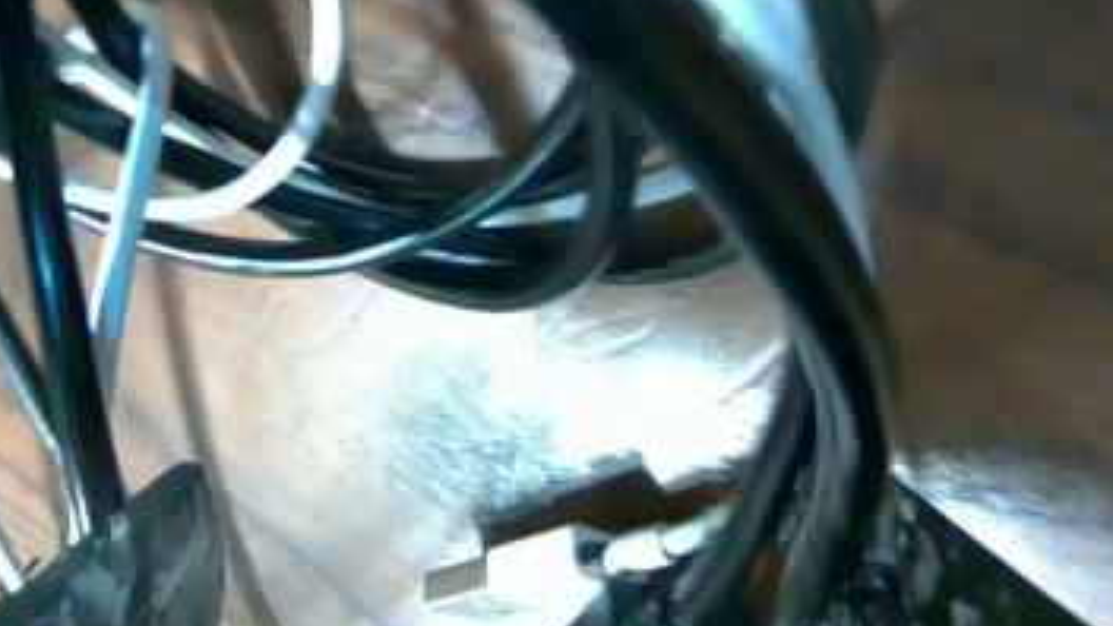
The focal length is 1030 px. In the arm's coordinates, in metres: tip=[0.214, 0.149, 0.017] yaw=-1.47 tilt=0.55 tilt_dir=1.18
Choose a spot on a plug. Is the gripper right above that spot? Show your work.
Plug: at (539, 558)
Going straight down, the gripper lands at: (603, 451)
Gap right in the picture ≈ -0.008 m
Gap up in the picture ≈ -0.016 m
Picture right, in the arm's axes = (cos(yaw), sin(yaw)) = (cos(-1.47), sin(-1.47)) = (0.101, -0.995)
Picture up, in the arm's axes = (-sin(yaw), cos(yaw)) = (0.995, 0.101)
Move = gap right × picture right + gap up × picture up = -0.008 × (0.101, -0.995) + (-0.016) × (0.995, 0.101) = (-0.017, 0.006) m
Goal = tip + move = (0.214, 0.149) + (-0.017, 0.006) = (0.197, 0.155) m
Distance to move = √((-0.017)² + 0.006²) = 0.018 m
Lined up (within 0.02 m)? 0.018 < 0.02, so yes
